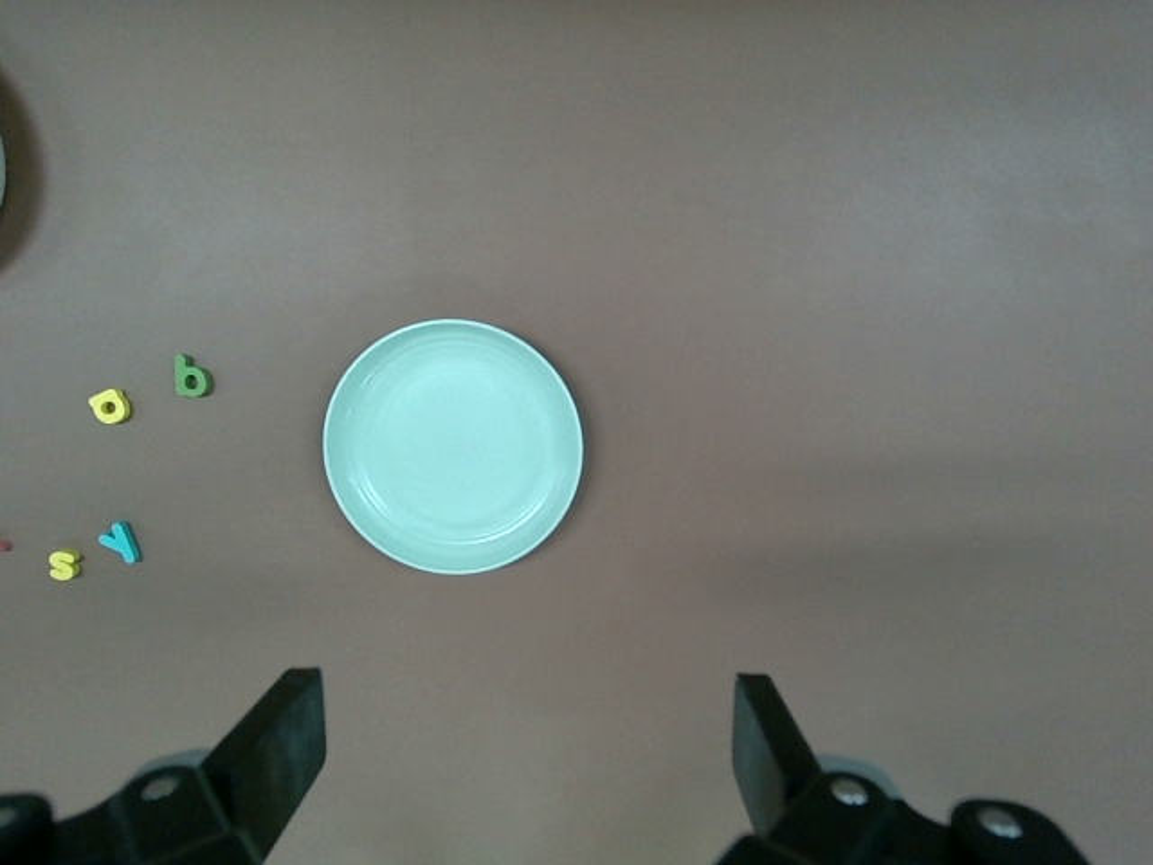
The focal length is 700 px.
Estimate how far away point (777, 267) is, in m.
0.537
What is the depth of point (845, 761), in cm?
60.3
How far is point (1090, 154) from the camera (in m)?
0.525
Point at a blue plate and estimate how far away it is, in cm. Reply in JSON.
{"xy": [454, 449], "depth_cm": 55.4}
